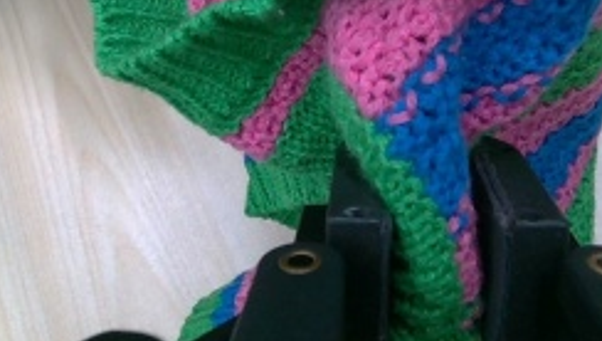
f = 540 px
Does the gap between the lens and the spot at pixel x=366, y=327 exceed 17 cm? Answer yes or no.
No.

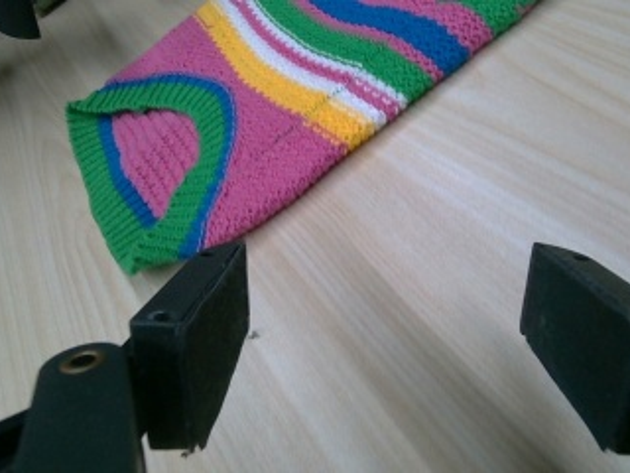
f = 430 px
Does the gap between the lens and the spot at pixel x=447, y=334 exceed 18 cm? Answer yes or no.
No.

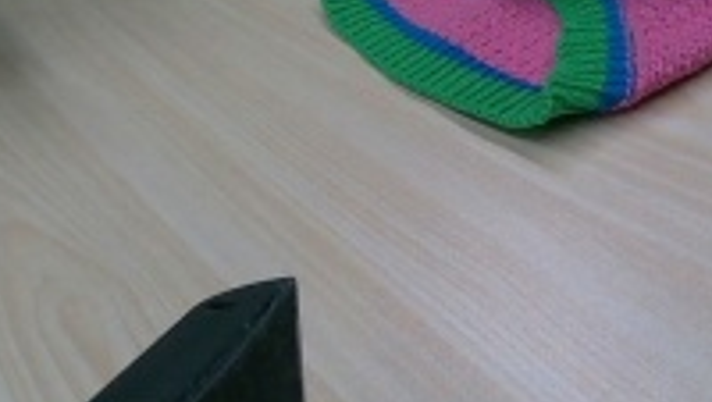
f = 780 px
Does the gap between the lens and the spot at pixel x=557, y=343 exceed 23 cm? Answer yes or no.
No.

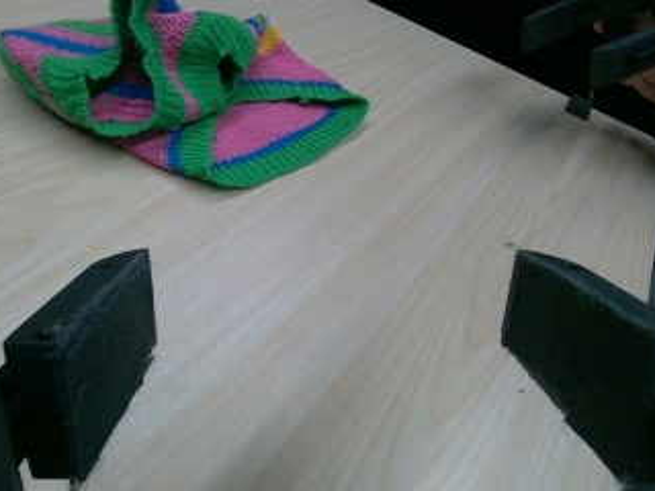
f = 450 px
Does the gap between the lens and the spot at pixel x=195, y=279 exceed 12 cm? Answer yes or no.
Yes.

